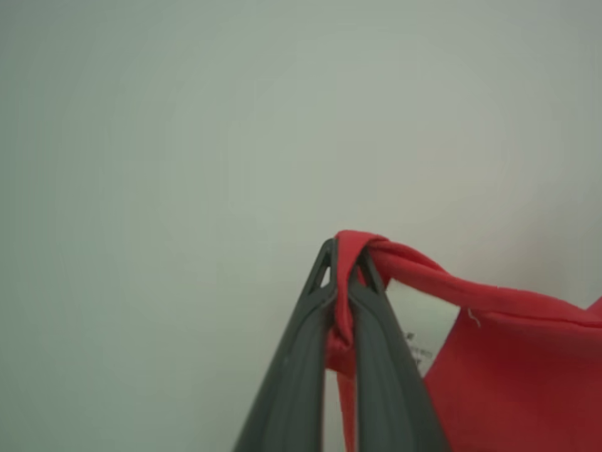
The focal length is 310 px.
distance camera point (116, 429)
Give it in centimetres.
27.2

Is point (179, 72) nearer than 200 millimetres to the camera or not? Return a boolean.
False

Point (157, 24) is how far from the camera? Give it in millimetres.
299

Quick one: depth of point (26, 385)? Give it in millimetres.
249

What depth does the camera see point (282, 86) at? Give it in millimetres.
332

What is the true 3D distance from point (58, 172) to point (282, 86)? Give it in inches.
8.5

